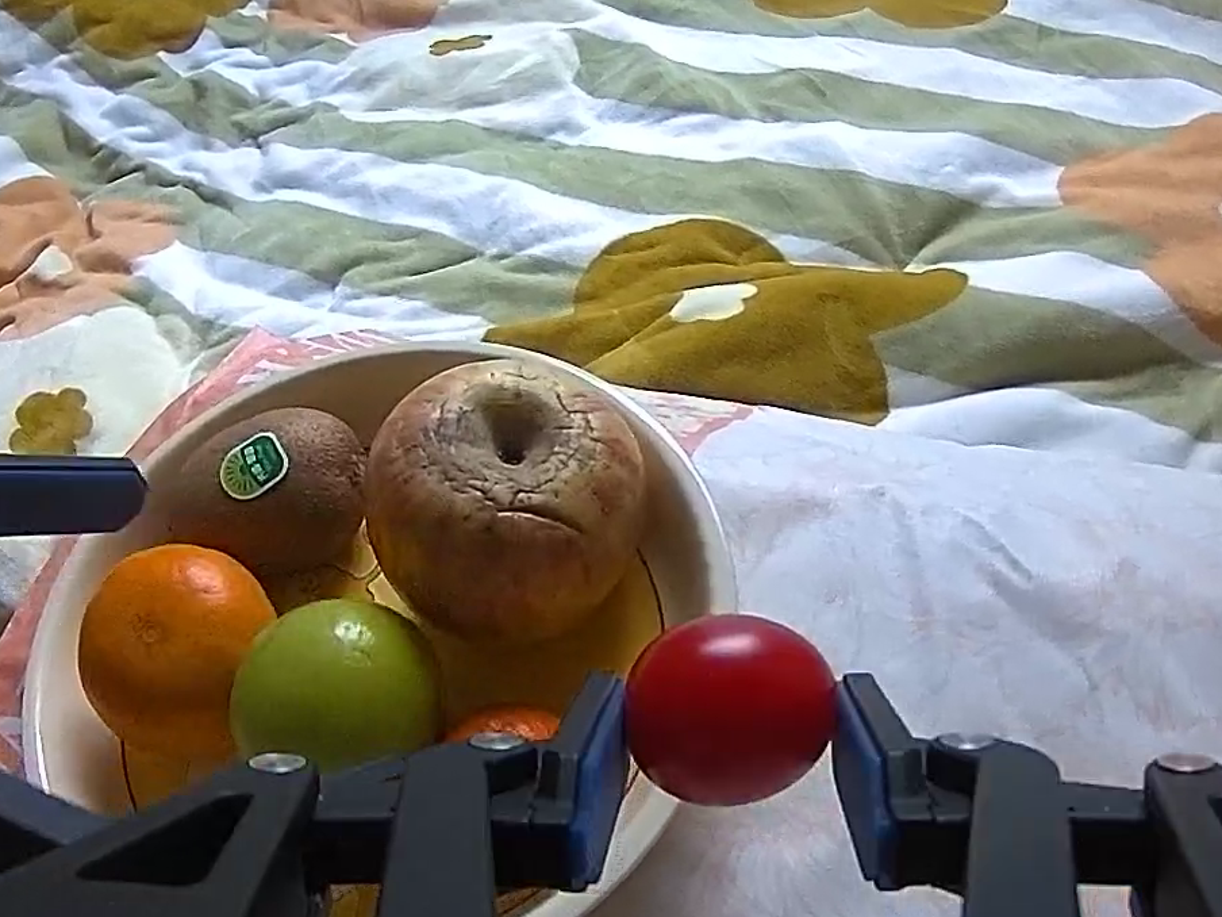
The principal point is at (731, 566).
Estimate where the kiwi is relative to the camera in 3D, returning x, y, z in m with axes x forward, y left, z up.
(0.264, 0.127, -0.007)
